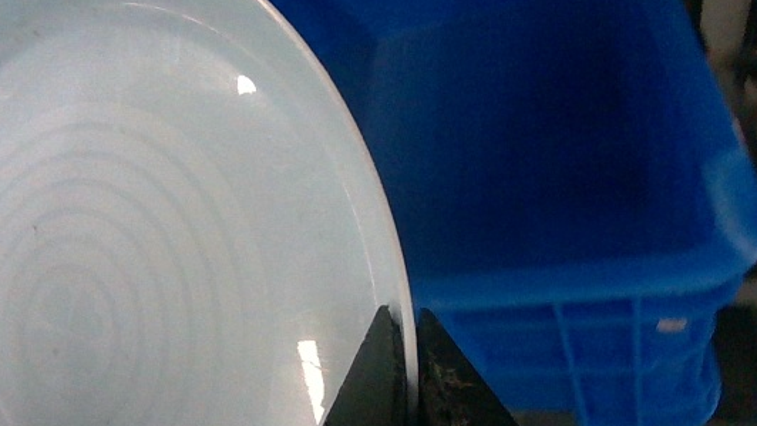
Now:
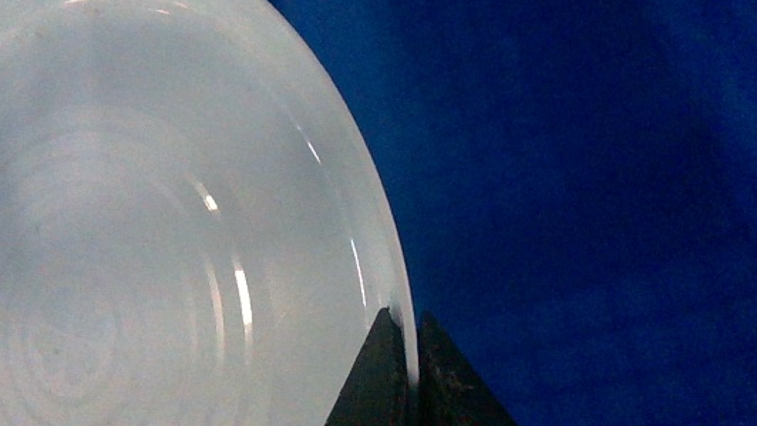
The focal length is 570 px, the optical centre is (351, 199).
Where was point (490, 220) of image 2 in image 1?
[488, 220]
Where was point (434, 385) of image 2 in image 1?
on the gripper
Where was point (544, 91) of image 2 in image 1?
[550, 152]
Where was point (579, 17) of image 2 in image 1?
[588, 114]
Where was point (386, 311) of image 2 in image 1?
on the gripper
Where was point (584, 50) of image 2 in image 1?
[585, 133]
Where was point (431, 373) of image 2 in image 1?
on the gripper
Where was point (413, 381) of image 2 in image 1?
on the gripper
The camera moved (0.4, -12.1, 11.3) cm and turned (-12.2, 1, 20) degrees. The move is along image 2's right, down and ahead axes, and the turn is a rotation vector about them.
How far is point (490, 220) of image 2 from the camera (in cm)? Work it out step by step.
Match in image 1: (488, 220)
Lens distortion: small
Corrected for the turn = (488, 220) rotated by (12.2, -1, -20) degrees = (458, 52)
Parallax in y = 52 - 220 = -168 px
Pixels from centre = 52 - 199 = -147 px
Depth = (focal length · move down - pixels from centre · move ahead) / parallax = (570 · (-12.1) - (-147) · 11.3) / (-168) = (-6897 - (-1661.1)) / (-168) = -5235.9 / (-168) = 31.2 cm
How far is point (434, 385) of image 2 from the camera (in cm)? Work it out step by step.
Match in image 1: it moves with the camera, so can't triangulate
Estimated depth ≈ 7.8 cm
